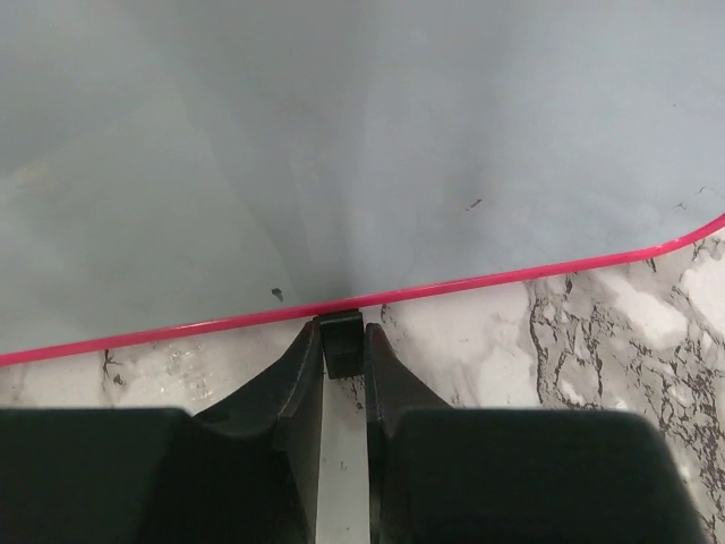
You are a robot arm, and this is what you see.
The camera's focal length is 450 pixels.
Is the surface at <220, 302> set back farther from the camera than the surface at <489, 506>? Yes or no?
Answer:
yes
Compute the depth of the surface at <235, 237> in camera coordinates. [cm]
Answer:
about 16.5cm
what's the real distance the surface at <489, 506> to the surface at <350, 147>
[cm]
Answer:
about 15.2cm
